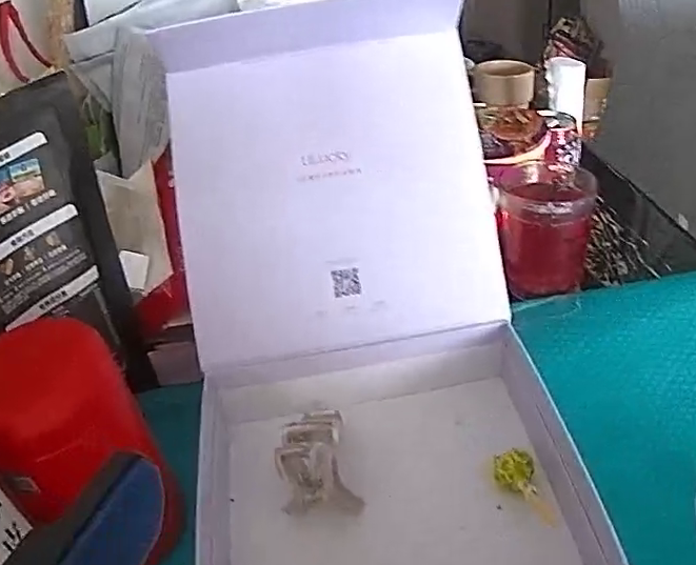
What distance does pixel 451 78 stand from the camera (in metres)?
0.45

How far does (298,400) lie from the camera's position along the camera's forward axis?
0.47 metres

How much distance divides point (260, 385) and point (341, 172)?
0.16m

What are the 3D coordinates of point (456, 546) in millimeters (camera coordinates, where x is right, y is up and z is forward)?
(63, -161, 366)

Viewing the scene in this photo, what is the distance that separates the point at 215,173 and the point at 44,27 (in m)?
0.70

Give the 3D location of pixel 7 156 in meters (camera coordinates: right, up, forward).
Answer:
(-0.228, 0.081, 0.381)

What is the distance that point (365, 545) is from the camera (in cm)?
37.5

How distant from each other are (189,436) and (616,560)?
0.32 m

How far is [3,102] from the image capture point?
1.221 ft

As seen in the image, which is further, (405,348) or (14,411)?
(405,348)

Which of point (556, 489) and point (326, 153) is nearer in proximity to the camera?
point (556, 489)

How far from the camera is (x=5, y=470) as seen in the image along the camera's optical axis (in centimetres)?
30.1

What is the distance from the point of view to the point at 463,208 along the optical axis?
1.472 feet

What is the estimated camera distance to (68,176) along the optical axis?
16.16 inches

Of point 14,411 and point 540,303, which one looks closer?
point 14,411

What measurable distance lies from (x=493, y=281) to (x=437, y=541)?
18.4cm

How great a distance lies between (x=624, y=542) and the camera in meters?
0.35

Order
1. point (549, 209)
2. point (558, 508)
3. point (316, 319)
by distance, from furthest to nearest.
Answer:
point (549, 209), point (316, 319), point (558, 508)

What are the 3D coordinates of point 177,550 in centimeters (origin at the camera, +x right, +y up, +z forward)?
(-11.5, -17.5, 38.9)

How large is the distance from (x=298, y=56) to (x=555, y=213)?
0.772 feet

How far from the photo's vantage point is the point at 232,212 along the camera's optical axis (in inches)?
17.65

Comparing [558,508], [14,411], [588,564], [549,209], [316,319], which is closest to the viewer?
[14,411]

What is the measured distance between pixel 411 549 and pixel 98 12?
3.147 ft
